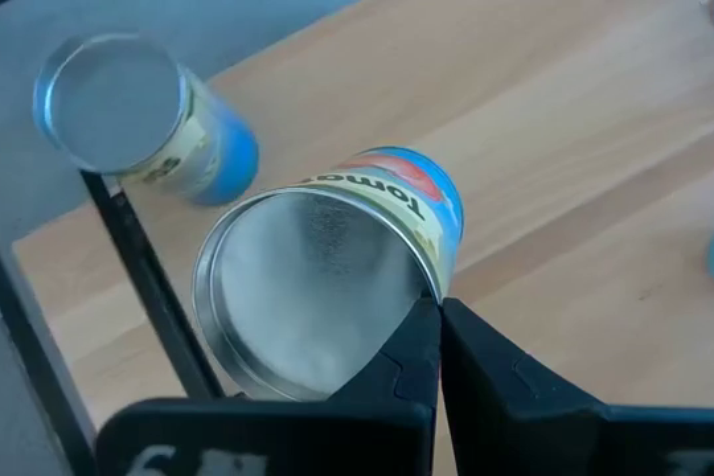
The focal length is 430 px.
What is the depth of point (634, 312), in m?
0.416
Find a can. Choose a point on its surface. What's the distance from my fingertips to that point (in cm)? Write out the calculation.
Where the fingertips would meet: pixel (435, 316), depth ≈ 11.0 cm
Can: pixel (130, 113), depth ≈ 18.5 cm
Forward = object depth - fingertip depth = 18.5 - 11.0 = 7.5 cm
Right of the fingertips ≈ -12.6 cm
Down from the fingertips ≈ -7.5 cm
Straight-line distance = √(forward² + right² + down²) = √(7.5² + (-12.6)² + (-7.5)²) = 16.5 cm
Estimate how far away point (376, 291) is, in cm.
12.8
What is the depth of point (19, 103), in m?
1.291
